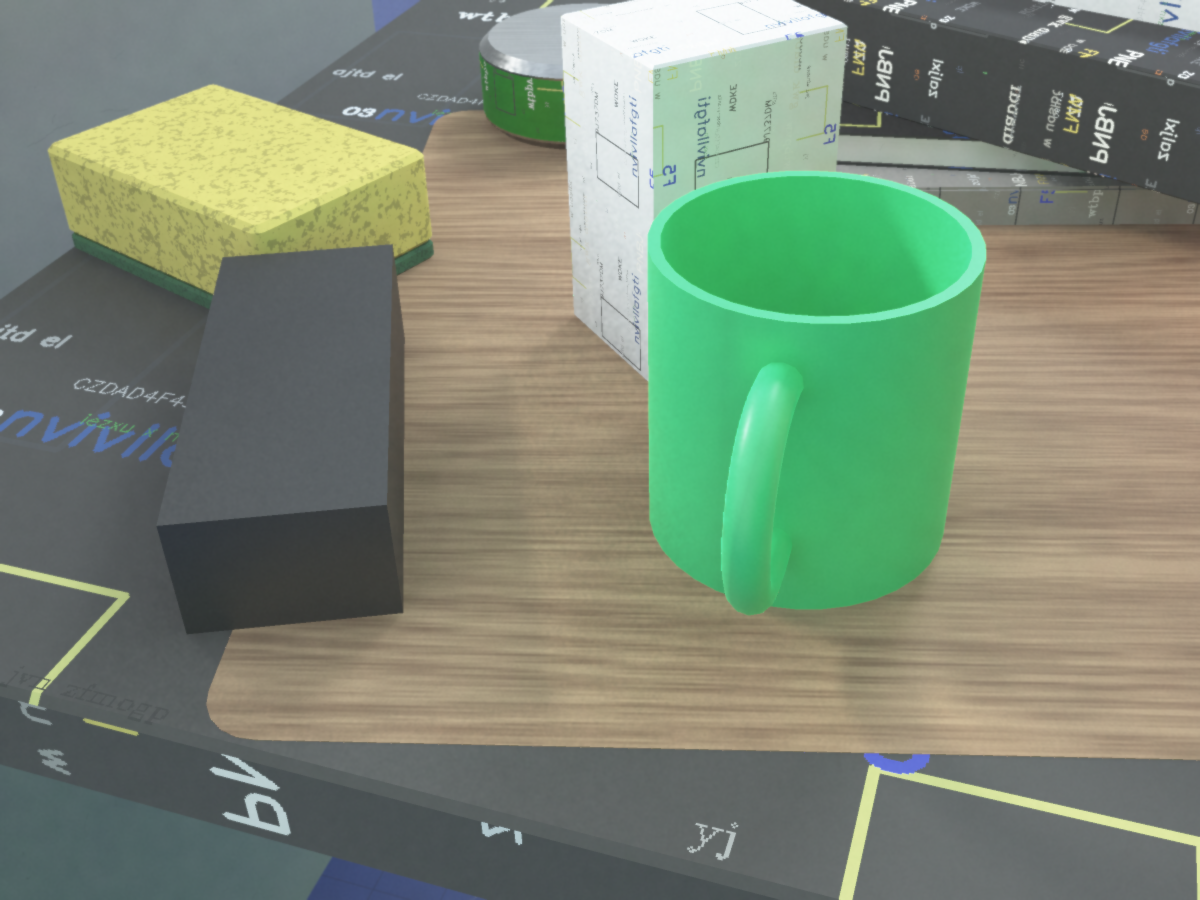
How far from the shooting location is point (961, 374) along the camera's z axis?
0.301 meters

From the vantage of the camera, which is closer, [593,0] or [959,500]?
[959,500]

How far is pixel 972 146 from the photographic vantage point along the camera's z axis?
47.9 cm

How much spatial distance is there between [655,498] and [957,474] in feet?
0.282

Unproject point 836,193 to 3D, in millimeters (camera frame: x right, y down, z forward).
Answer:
(58, -63, 333)

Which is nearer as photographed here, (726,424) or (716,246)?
(726,424)

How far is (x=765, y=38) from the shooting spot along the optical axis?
356 millimetres

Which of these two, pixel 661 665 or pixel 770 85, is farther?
pixel 770 85

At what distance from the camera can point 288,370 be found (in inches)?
13.76

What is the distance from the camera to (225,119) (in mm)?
476

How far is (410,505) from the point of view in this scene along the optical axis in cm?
35.5

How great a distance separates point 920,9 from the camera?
47.4 cm

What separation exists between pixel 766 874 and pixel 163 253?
0.295 m

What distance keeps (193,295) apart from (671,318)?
0.213 metres

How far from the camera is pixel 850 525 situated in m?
0.304

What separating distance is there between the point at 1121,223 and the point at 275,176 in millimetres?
292

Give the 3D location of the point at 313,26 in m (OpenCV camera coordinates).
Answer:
(-0.184, -0.272, 0.865)
